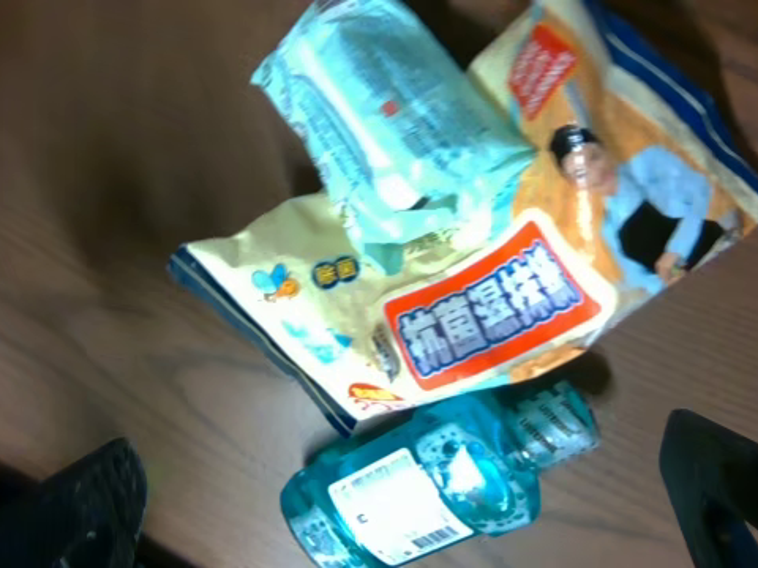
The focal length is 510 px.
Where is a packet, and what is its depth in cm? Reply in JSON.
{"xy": [637, 194], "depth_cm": 17.4}
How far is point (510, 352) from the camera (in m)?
0.21
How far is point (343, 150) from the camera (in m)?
0.20
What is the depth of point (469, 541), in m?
0.30
